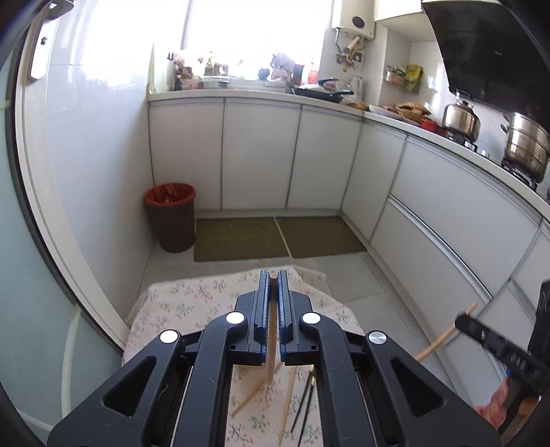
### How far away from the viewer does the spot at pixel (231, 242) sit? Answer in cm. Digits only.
115.1

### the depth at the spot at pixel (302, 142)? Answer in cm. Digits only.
112.1

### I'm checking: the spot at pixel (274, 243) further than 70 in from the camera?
no

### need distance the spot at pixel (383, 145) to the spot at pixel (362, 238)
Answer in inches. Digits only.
23.4

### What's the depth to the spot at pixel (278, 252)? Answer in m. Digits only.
1.131

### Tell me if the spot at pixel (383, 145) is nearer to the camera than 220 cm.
yes

